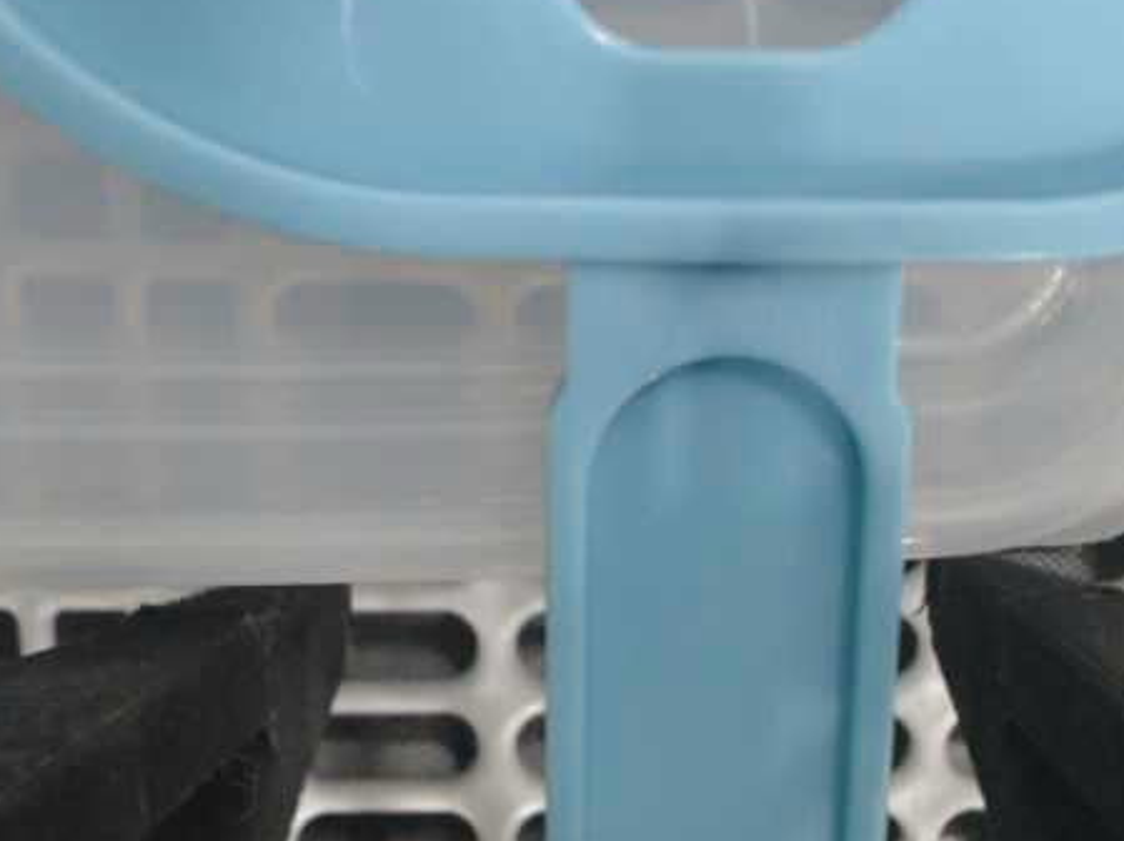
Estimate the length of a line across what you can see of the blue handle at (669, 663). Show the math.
True span ≈ 2.4 cm
Opposite edges: (549, 662), (890, 666)
Span in the image = √((890 − 549)² + (666 − 662)²) = 341 px
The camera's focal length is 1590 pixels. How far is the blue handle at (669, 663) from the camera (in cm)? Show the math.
Depth = focal length × true span / span in the image = 1590 × 2.4 / 341 = 11.2 cm
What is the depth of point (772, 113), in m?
0.107
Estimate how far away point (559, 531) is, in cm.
11.0
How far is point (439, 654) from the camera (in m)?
0.210
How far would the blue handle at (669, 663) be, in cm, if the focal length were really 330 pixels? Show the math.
Depth = focal length × true span / span in the image = 330 × 2.4 / 341 = 2.3 cm
